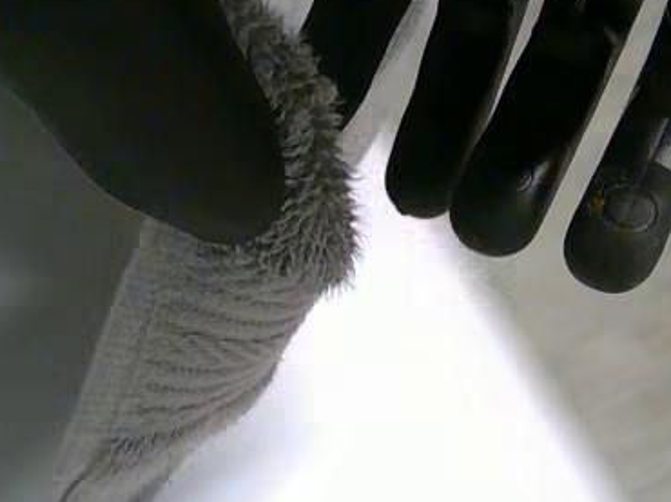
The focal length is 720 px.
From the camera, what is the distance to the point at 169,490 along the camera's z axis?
23.8 centimetres

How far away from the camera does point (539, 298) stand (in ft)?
2.01

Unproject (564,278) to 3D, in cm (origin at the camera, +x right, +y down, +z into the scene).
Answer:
(19.7, 2.3, 60.0)

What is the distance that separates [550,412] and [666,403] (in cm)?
9.7

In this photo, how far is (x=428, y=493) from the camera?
36.0 centimetres

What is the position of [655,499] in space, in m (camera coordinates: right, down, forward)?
(0.276, 0.215, 0.588)

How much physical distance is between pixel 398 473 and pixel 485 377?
182mm

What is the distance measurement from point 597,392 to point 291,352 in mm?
370

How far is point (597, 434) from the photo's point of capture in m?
0.60

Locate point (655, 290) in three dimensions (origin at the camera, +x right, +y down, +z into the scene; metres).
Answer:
(0.264, 0.033, 0.569)

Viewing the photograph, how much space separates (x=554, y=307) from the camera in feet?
1.99

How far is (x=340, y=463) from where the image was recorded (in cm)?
31.7

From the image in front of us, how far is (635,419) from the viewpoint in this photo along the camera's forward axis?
1.928ft

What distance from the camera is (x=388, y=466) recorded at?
0.34m

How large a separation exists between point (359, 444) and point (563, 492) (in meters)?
0.25

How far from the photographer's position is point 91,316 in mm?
253

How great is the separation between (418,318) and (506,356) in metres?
0.14
